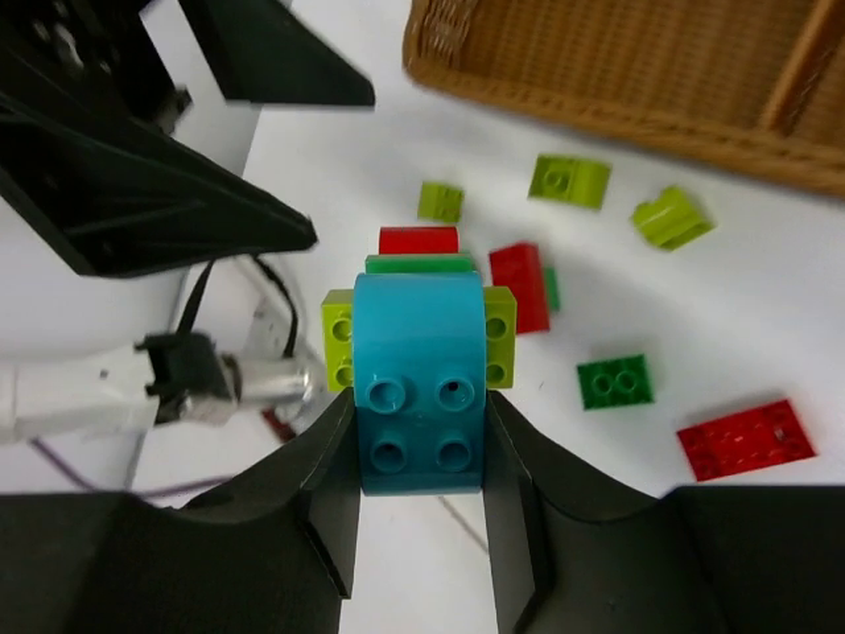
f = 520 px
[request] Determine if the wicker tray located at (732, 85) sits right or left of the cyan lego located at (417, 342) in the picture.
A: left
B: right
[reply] B
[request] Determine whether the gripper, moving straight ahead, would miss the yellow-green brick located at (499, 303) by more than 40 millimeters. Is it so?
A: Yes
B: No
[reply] B
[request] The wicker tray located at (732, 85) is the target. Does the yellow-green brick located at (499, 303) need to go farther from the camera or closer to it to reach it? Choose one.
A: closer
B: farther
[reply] B
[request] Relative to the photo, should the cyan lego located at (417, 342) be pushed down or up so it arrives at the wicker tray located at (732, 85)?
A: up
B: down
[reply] A
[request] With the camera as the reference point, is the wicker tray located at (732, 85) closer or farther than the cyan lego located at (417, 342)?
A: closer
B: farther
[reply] B
